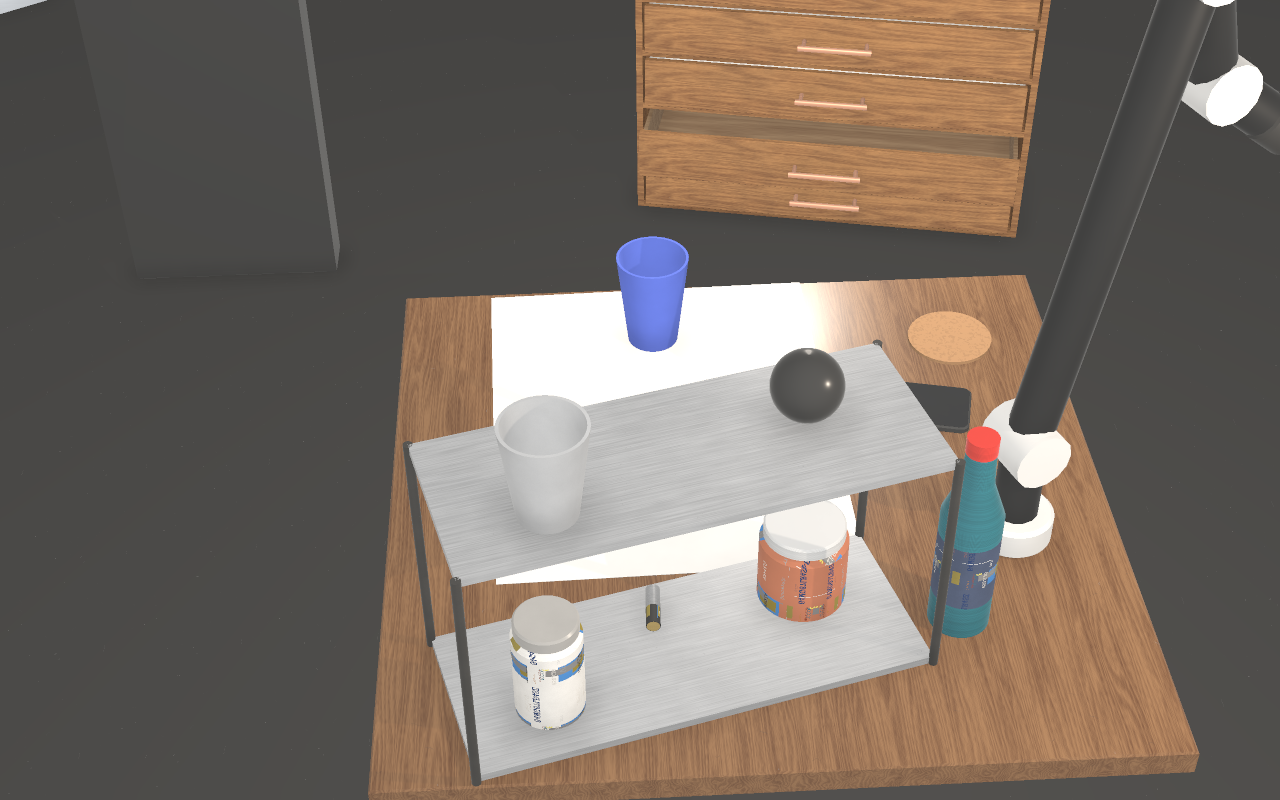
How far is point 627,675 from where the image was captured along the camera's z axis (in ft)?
5.644

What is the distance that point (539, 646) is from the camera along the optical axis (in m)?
1.596

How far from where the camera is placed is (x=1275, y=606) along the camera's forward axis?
2885 millimetres

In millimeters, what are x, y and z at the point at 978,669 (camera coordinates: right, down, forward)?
(321, 256, 1733)

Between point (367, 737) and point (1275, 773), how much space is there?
1.321 meters

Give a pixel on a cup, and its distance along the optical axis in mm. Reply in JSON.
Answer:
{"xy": [652, 290], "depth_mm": 2040}

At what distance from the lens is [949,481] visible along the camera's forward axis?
1936 mm

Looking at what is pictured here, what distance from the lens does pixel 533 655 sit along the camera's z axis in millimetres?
1606

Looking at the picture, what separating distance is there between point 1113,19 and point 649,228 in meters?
1.406

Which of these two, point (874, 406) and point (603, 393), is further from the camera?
point (603, 393)

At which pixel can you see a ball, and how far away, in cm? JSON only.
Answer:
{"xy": [807, 385], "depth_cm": 157.2}

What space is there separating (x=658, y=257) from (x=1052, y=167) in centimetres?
198.7

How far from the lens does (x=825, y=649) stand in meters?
1.743

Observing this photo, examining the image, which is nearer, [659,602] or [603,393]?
[659,602]

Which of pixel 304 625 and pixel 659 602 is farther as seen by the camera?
pixel 304 625

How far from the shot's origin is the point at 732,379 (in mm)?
1665

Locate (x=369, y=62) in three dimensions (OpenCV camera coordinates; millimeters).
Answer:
(-627, -783, 4237)

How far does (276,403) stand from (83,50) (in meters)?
1.453

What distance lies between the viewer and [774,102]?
3.550 meters
